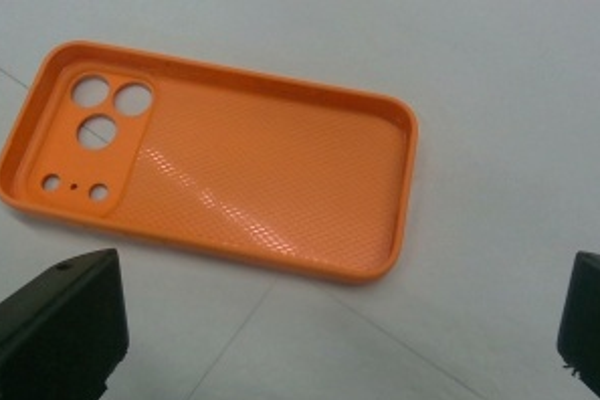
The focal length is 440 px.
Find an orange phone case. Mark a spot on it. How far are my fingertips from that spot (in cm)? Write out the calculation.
Where the fingertips would meet: at (334, 267), depth ≈ 11.2 cm
Orange phone case: at (251, 172), depth ≈ 17.4 cm
Ahead = object depth − fingertip depth = 17.4 − 11.2 = 6.2 cm
Right of the fingertips ≈ -2.8 cm
Down from the fingertips ≈ -3.4 cm
Total distance = √(ahead² + right² + down²) = √(6.2² + (-2.8)² + (-3.4)²) = 7.6 cm
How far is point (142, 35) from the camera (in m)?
0.198
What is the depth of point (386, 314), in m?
0.158
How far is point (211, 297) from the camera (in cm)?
16.2
